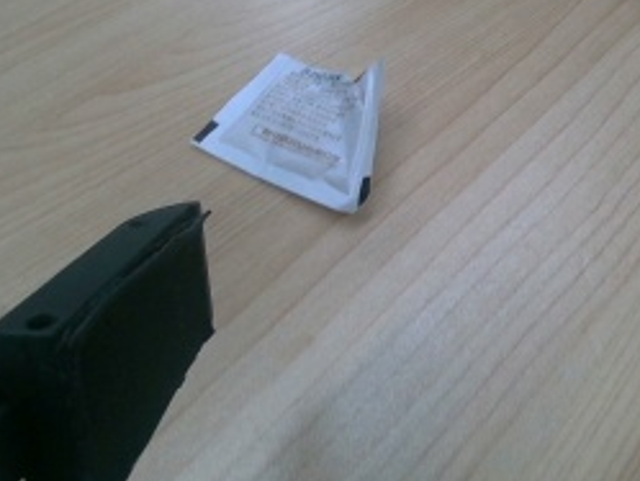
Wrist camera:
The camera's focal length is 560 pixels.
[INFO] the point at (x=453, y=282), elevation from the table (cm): 0
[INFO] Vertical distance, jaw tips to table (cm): 5
